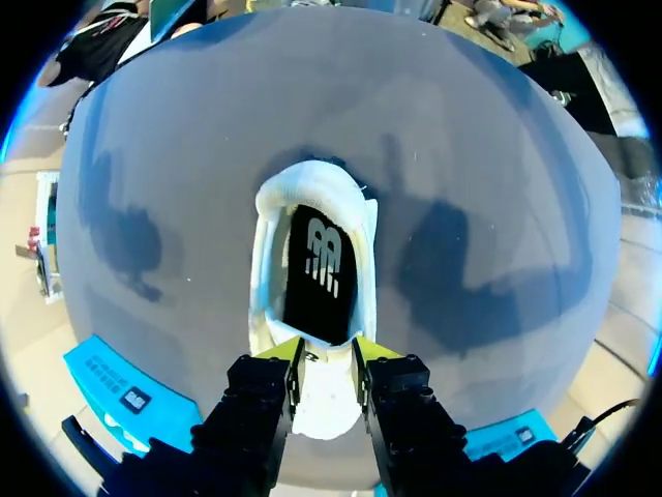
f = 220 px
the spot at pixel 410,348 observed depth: 222mm.
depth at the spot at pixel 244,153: 196mm.
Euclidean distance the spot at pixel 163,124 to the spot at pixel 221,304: 253mm.
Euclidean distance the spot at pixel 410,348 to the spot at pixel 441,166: 200mm.
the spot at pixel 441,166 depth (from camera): 188mm.
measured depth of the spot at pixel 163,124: 191mm.
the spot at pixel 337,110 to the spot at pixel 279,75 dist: 84mm.
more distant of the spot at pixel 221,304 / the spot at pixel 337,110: The spot at pixel 221,304.
